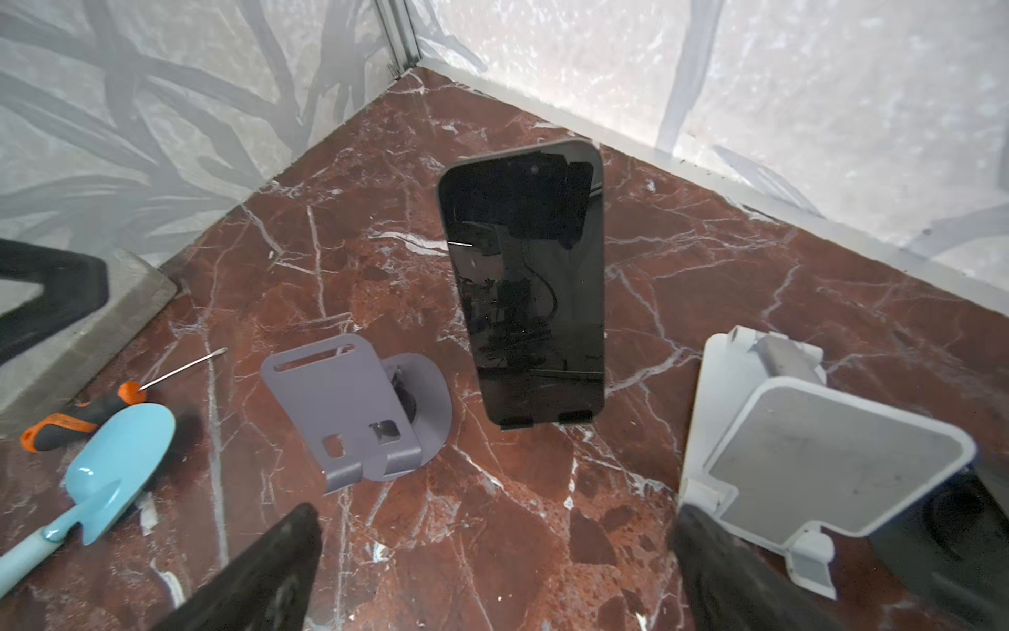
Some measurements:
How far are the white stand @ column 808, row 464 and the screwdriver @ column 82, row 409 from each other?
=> 480 mm
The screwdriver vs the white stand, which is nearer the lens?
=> the white stand
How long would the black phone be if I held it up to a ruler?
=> 147 mm
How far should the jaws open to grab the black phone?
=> 71 mm
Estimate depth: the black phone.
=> 174 mm
